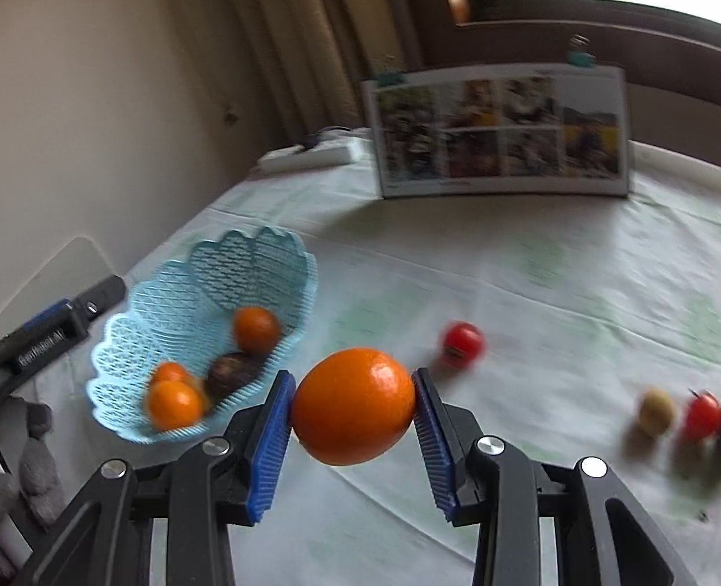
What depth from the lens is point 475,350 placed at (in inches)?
8.08

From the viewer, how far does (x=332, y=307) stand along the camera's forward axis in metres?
0.292

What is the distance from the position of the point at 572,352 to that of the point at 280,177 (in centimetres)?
49.9

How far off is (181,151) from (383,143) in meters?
0.619

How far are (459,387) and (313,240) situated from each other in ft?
0.767

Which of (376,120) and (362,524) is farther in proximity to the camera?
(376,120)

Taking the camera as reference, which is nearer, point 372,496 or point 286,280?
point 372,496

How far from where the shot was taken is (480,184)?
35.3cm

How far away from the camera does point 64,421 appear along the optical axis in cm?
26.8

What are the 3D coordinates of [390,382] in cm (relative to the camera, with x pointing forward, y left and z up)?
(10.3, -0.9, -2.7)

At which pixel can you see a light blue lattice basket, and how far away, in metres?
(172, 311), 0.316 metres

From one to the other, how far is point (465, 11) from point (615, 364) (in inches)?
32.00

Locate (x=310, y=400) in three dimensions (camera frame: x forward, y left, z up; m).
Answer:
(0.102, 0.015, -0.032)

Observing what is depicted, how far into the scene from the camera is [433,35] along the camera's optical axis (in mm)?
647

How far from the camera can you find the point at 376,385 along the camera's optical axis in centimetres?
10.1

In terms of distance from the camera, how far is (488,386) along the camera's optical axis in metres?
0.201

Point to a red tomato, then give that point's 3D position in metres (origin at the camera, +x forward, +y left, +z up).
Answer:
(462, 340), at (0.207, -0.062, -0.028)

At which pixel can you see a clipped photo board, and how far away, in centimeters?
(499, 133), 32.0 centimeters

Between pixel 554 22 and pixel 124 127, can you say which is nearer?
pixel 554 22

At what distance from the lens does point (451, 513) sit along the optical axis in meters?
0.065

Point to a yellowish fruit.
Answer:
(655,412)
